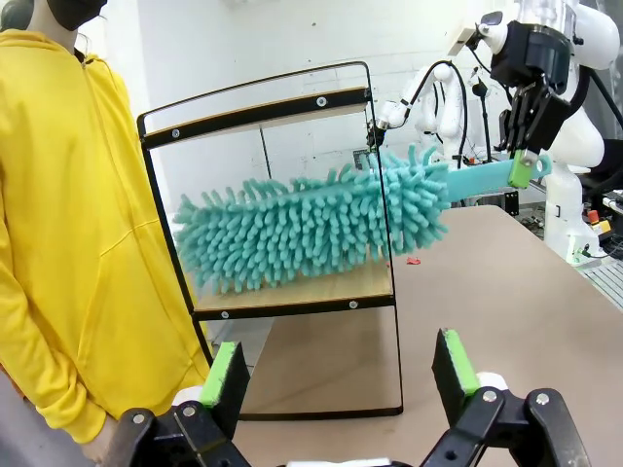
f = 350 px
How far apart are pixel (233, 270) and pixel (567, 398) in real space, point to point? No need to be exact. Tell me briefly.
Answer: Estimated: 412 mm.
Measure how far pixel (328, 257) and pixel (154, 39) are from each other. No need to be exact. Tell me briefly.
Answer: About 2101 mm.
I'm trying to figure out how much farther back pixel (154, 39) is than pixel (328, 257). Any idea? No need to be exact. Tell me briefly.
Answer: My estimate is 1405 mm.
